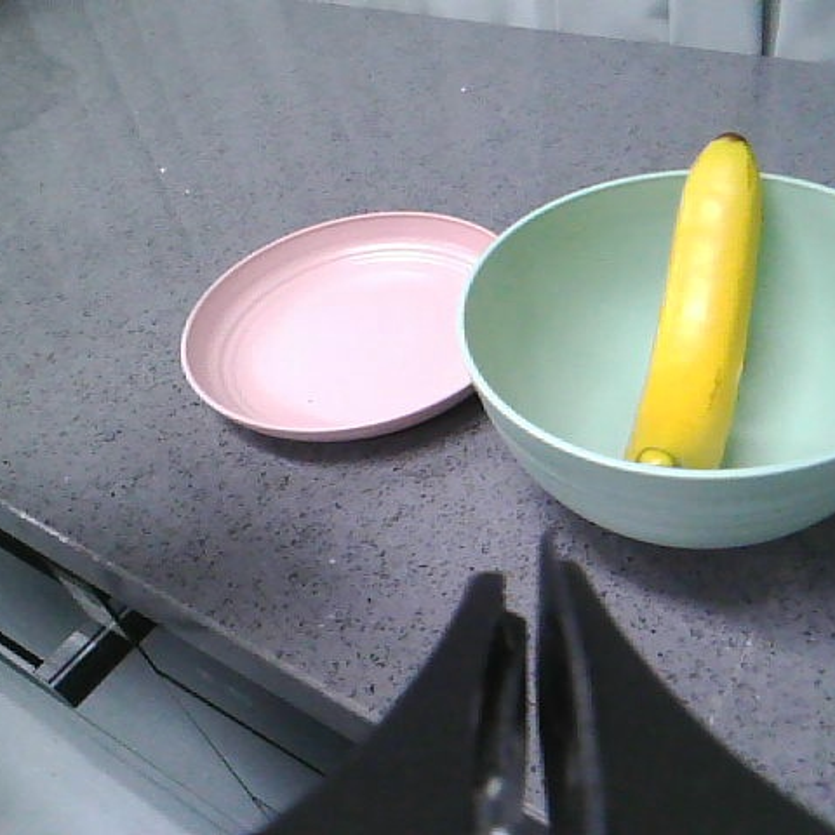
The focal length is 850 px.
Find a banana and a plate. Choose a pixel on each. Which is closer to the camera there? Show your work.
Banana: pixel (684, 416), depth ≈ 34.7 cm
Plate: pixel (326, 338), depth ≈ 50.3 cm
Compare the depths: 34.7 < 50.3
Closer to the camera: banana
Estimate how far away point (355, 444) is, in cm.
44.2
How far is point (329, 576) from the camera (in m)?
0.382
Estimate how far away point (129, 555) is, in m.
0.403
